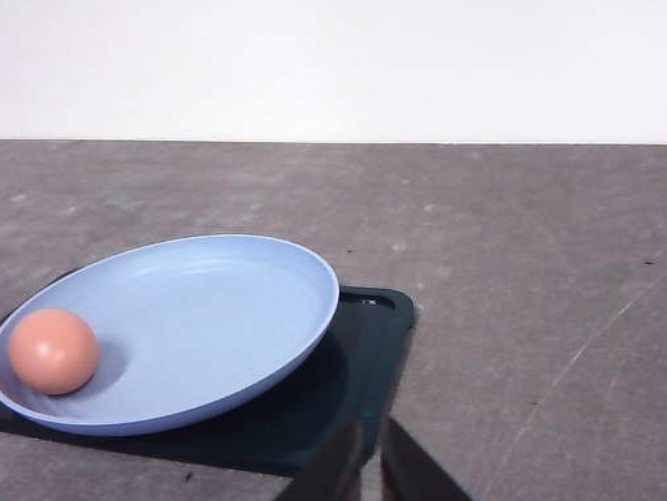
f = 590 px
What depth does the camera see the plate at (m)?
0.383 meters

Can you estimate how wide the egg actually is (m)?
0.050 meters

